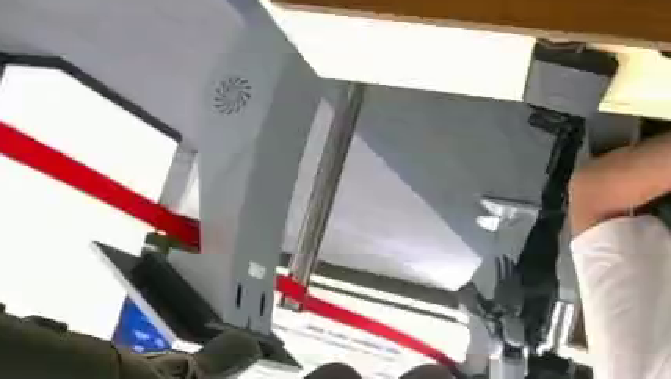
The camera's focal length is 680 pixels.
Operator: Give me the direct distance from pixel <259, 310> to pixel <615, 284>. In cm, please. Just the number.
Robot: 84.0
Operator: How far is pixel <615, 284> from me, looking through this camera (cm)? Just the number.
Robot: 79.2
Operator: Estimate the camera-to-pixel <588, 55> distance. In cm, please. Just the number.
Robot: 40.5
